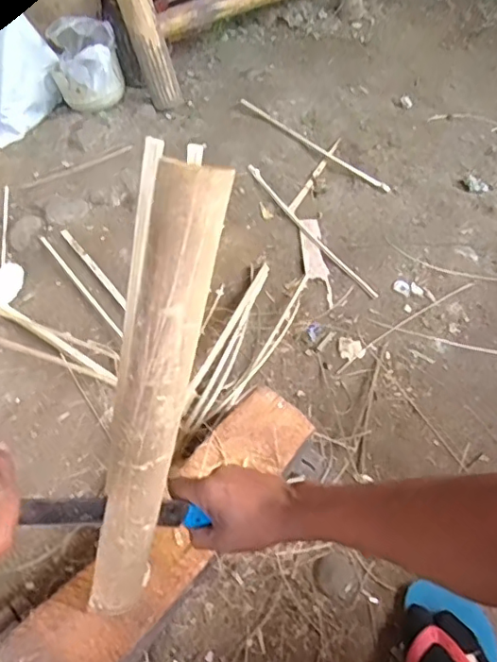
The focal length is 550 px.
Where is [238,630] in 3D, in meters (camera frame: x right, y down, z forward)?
(-0.012, 0.368, 0.683)

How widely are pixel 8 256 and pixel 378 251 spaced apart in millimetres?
772

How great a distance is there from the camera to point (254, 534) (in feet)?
1.609

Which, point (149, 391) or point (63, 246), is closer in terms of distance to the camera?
point (149, 391)

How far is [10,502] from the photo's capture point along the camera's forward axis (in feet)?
1.377

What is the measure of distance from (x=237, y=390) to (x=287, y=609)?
0.335 m

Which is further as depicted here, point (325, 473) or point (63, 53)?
point (63, 53)

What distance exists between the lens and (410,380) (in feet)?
3.158

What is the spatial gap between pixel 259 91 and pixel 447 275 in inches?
30.67

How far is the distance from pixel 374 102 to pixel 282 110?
0.305 m

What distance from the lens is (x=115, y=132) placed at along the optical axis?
139.9 centimetres

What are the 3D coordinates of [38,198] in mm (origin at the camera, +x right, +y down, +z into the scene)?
(-468, -294, 1219)

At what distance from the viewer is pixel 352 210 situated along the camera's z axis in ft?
4.222

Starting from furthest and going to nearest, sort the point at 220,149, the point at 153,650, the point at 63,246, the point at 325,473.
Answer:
1. the point at 220,149
2. the point at 63,246
3. the point at 325,473
4. the point at 153,650

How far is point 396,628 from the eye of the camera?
696mm

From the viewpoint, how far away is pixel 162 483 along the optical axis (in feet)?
1.583

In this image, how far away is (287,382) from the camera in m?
0.942

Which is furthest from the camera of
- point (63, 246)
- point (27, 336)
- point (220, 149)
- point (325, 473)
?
point (220, 149)

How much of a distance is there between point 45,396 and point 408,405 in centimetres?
60.4

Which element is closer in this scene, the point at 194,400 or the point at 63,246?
the point at 194,400

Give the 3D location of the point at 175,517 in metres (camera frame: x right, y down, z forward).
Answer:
(-0.069, 0.176, 0.520)

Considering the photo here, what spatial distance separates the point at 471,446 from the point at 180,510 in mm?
559

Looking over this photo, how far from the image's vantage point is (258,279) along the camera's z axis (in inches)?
43.36
